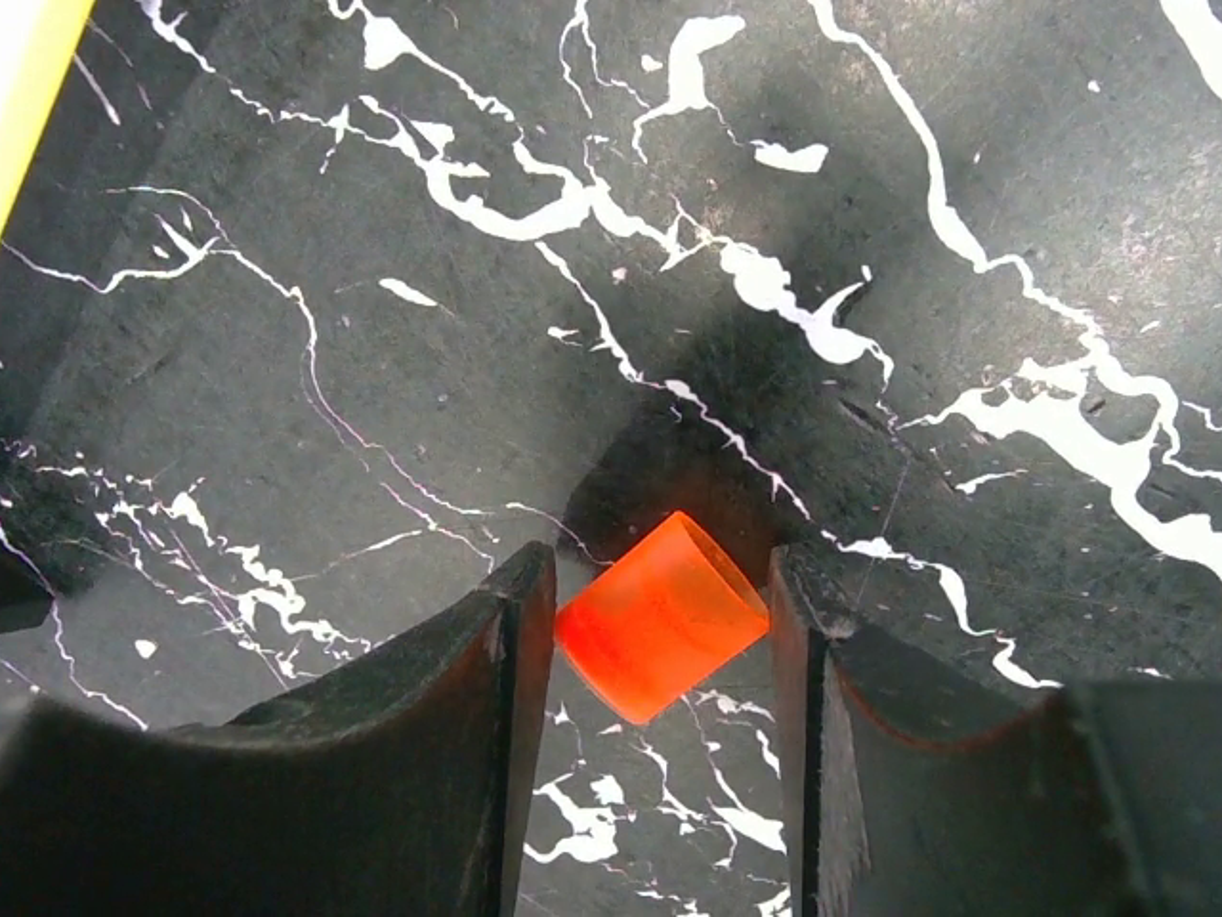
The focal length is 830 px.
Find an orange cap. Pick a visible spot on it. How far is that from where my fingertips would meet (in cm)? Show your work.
Where the fingertips would meet: at (661, 565), depth ≈ 14.9 cm
Orange cap: at (667, 616), depth ≈ 14.0 cm
Forward = object depth − fingertip depth = 14.0 − 14.9 = -0.9 cm
Right of the fingertips ≈ 0.1 cm
Down from the fingertips ≈ 0.7 cm
Total distance = √(forward² + right² + down²) = √((-0.9)² + 0.1² + 0.7²) = 1.1 cm
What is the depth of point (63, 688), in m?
0.182
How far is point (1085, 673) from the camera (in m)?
0.152
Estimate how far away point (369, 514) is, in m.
0.159
